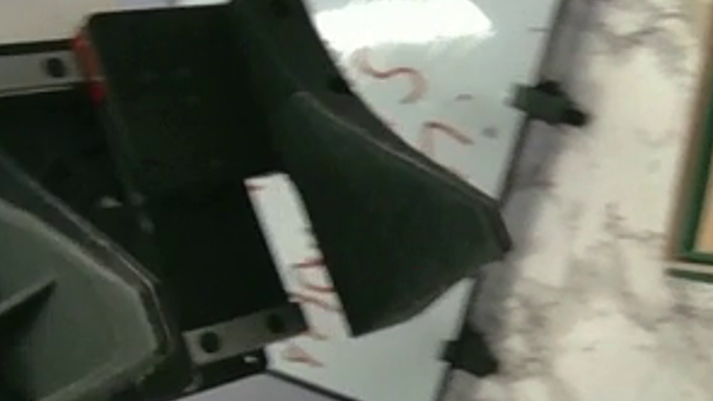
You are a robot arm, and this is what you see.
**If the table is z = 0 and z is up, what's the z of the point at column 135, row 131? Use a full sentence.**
Relative to the table, the height of the point at column 135, row 131 is 24.5 cm.

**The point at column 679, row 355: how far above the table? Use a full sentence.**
Relative to the table, the height of the point at column 679, row 355 is 0.0 cm.

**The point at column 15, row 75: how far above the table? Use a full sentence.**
Relative to the table, the height of the point at column 15, row 75 is 27.4 cm.

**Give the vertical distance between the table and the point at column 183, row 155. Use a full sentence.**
Measured up from the table, the point at column 183, row 155 is at 23.2 cm.

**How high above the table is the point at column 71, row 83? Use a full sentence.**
Measured up from the table, the point at column 71, row 83 is at 26.1 cm.

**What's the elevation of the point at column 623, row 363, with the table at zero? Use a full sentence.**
Measured up from the table, the point at column 623, row 363 is at 0.0 cm.

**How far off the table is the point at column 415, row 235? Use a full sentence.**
Relative to the table, the height of the point at column 415, row 235 is 18.3 cm.

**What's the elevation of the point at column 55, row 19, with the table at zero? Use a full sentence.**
Measured up from the table, the point at column 55, row 19 is at 26.6 cm.

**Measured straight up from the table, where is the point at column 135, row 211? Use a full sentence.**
Measured up from the table, the point at column 135, row 211 is at 24.2 cm.

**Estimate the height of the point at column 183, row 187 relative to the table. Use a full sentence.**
Relative to the table, the height of the point at column 183, row 187 is 23.1 cm.

